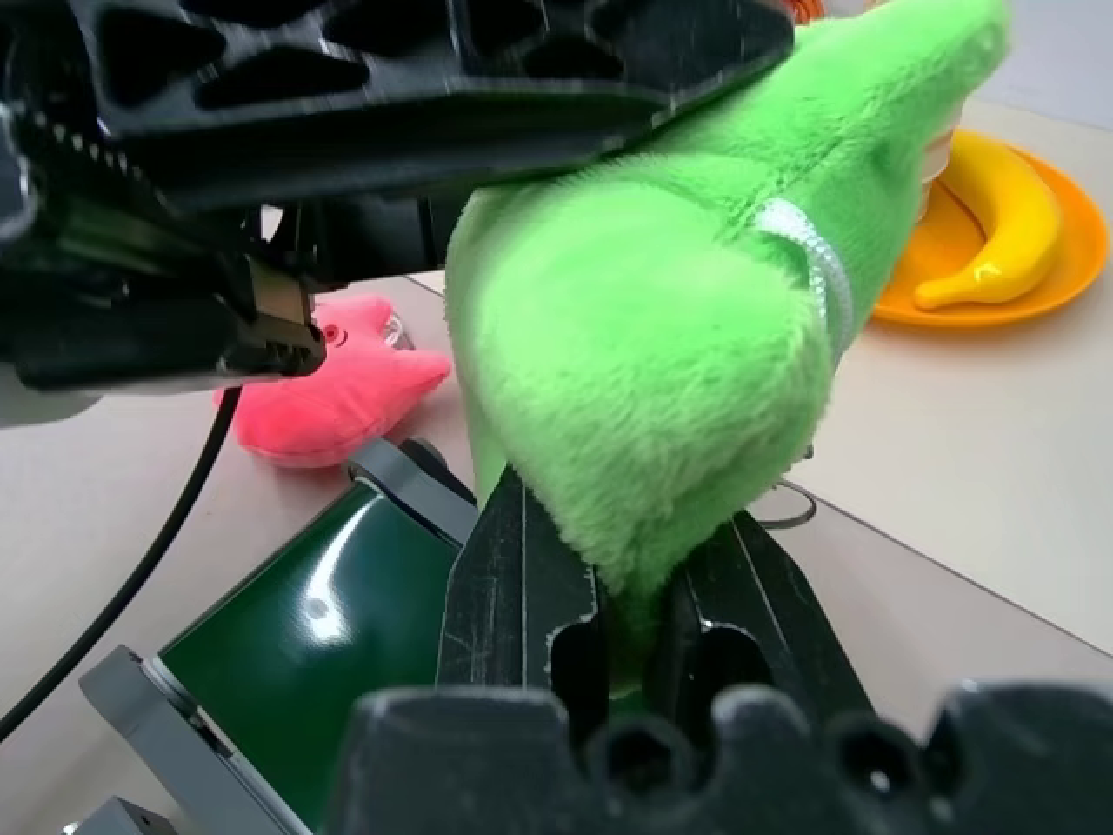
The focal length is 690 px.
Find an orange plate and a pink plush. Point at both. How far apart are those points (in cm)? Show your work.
Orange plate: at (948, 239), depth ≈ 39.5 cm
Pink plush: at (306, 421), depth ≈ 28.7 cm
Gap across the image ≈ 34.7 cm
Depth gap = 39.5 − 28.7 = 10.8 cm
Straight-line distance = √(gap across the image² + depth gap²) = √(34.7² + 10.8²) = 36.3 cm
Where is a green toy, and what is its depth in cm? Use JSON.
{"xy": [658, 305], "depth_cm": 6.2}
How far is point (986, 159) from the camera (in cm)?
39.1
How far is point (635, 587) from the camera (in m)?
0.067
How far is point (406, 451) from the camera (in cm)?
24.2
